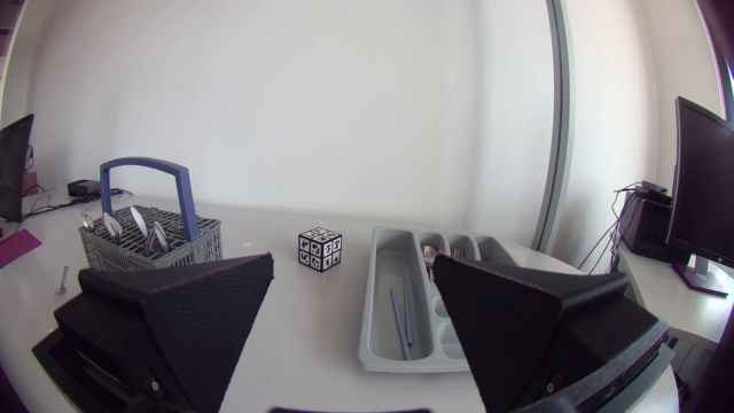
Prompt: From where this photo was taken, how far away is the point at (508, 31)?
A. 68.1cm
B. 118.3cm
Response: A. 68.1cm

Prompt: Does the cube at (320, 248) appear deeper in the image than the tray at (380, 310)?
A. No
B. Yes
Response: B. Yes

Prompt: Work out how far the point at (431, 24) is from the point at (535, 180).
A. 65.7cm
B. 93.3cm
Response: A. 65.7cm

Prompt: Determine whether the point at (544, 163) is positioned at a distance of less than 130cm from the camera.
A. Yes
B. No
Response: A. Yes

